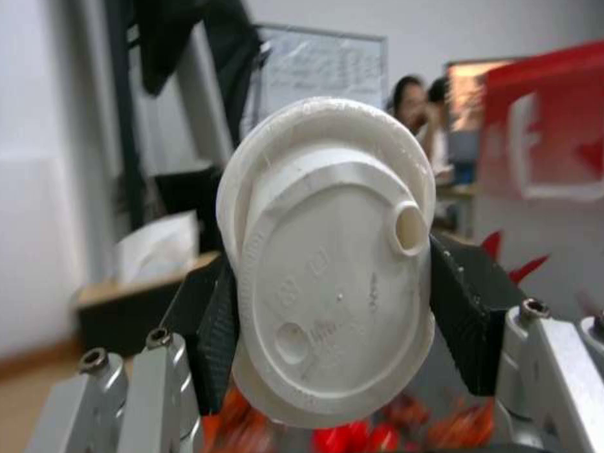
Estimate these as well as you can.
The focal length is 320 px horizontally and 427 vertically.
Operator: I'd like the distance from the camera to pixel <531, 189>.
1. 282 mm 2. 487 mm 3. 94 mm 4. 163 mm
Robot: 2.
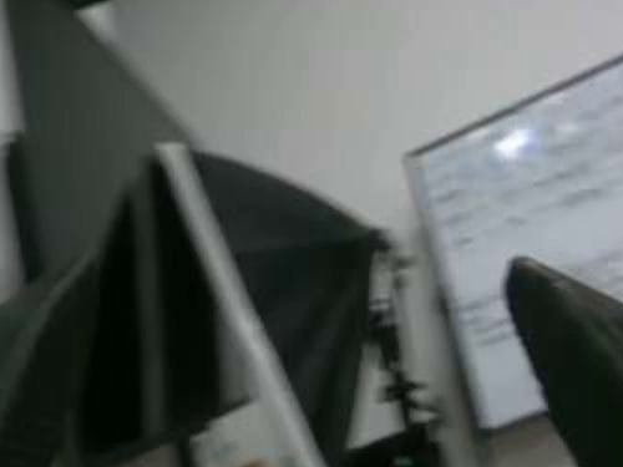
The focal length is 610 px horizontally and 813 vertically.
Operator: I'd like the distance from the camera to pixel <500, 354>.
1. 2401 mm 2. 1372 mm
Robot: 1.
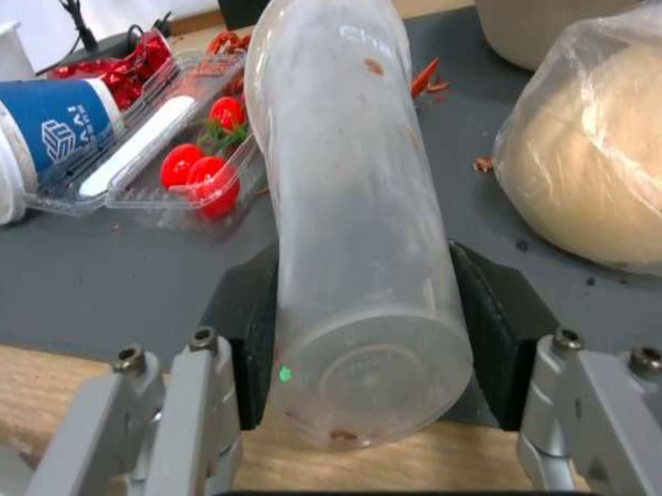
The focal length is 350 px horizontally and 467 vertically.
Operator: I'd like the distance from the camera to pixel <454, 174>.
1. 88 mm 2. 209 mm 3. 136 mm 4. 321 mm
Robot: 2.
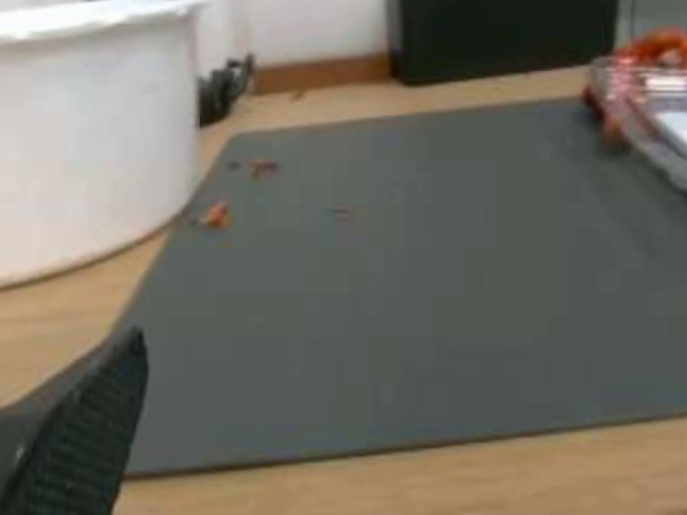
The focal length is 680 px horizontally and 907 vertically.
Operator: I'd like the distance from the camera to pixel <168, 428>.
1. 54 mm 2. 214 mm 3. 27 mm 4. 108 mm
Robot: 2.
